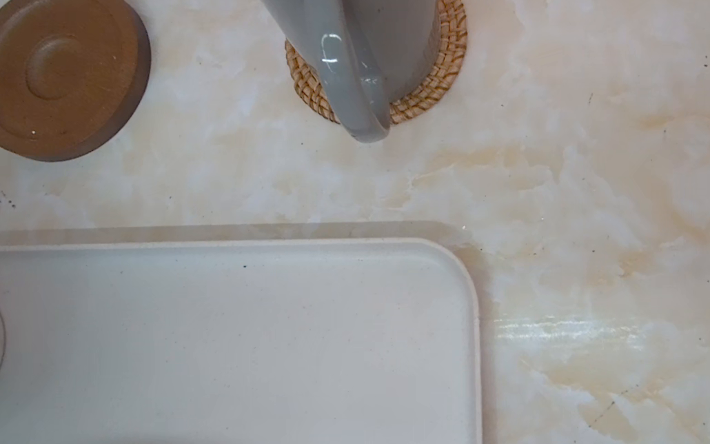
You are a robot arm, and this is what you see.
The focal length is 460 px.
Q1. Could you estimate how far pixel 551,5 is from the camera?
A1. 25 centimetres

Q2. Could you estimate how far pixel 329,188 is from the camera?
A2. 27 centimetres

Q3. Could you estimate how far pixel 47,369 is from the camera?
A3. 29 centimetres

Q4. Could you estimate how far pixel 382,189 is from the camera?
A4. 26 centimetres

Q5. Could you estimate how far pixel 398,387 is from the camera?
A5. 23 centimetres

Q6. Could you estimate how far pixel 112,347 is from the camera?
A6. 28 centimetres

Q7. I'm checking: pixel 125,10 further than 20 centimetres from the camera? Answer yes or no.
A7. yes

